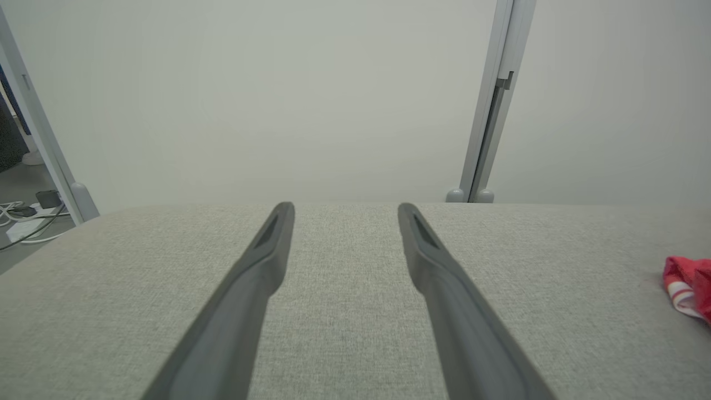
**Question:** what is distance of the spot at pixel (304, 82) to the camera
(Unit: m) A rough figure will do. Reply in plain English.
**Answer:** The estimated depth of the spot at pixel (304, 82) from the camera is 0.56 m.

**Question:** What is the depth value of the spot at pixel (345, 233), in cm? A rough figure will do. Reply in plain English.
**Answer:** The spot at pixel (345, 233) appears at a camera distance of 30 cm.

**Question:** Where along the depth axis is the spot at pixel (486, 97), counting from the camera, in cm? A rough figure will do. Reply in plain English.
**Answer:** The z-distance from the camera to the spot at pixel (486, 97) is 57 cm.

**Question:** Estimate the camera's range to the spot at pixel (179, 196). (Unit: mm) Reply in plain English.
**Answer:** From where the picture was taken, the spot at pixel (179, 196) is about 706 mm away.

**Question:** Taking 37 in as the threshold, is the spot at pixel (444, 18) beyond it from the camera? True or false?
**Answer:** false

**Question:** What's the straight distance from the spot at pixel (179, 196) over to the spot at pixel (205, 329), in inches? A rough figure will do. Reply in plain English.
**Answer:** The spot at pixel (179, 196) and the spot at pixel (205, 329) are 31 in apart.

